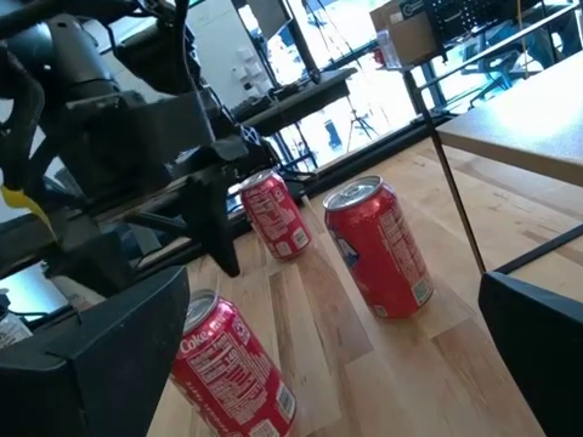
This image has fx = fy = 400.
sideways move needed to align with the red Coca-Cola can @ column 367, row 226? Report lengths in m.
right 0.038 metres
How much farther forward along the approach axis is the red Coca-Cola can @ column 367, row 226 than the fingertips? Report lengths in m.
about 0.203 metres
